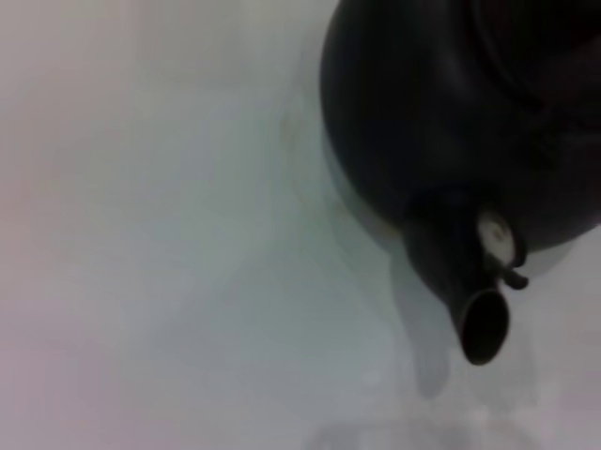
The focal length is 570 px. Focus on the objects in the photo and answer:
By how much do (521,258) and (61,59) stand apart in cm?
17.6

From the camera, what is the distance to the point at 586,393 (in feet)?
0.796

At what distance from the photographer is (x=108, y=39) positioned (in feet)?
0.726

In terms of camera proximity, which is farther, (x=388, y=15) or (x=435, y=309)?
(x=435, y=309)

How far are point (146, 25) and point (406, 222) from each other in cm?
13.0

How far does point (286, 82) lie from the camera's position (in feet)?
0.785

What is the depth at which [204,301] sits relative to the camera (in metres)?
0.206

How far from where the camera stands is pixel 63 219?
0.655 feet

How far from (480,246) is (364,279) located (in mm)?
77

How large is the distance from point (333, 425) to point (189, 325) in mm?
64

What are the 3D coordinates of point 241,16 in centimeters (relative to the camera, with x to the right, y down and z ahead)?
(-2.7, -8.8, 24.0)

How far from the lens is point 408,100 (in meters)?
0.168

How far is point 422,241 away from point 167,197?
97 millimetres

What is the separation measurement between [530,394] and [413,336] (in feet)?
0.182

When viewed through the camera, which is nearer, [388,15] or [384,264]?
[388,15]

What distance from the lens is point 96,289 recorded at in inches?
7.75

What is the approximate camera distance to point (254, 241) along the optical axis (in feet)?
0.714

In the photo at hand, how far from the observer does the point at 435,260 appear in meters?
0.164

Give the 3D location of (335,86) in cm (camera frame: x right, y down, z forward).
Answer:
(0.9, -4.6, 18.7)

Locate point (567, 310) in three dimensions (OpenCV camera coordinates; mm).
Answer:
(114, 37, 251)
